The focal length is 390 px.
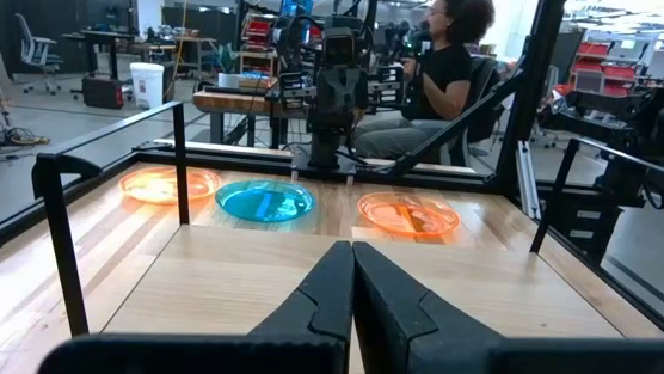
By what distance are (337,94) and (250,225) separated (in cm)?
23.0

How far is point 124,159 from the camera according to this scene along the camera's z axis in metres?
0.713

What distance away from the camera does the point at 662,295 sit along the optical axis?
2.073 m

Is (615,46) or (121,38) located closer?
(615,46)

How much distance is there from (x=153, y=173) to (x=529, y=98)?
0.719 metres

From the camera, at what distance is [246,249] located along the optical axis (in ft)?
1.314

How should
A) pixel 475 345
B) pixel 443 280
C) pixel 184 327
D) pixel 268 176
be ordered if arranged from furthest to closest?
pixel 268 176 → pixel 443 280 → pixel 184 327 → pixel 475 345

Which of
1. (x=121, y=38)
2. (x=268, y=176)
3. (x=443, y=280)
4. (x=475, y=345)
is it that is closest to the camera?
(x=475, y=345)

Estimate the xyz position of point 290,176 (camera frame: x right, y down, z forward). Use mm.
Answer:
(-84, -21, 783)

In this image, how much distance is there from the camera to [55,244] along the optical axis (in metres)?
0.215

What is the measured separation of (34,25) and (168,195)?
503.1 centimetres

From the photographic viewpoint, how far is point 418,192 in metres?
0.769

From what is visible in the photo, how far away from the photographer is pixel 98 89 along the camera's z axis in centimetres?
457.7

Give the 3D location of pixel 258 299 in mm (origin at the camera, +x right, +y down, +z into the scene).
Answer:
(-63, 96, 326)

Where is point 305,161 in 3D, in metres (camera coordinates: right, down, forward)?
(-0.056, -0.051, 0.799)

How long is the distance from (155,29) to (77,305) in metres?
4.930

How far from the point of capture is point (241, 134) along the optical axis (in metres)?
2.430

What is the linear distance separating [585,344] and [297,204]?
604 millimetres

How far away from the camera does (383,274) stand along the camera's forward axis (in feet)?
0.269

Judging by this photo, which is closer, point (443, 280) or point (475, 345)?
point (475, 345)

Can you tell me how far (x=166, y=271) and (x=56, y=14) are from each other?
17.314 ft

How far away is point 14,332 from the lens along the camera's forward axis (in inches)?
12.45

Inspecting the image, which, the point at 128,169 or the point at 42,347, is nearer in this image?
the point at 42,347
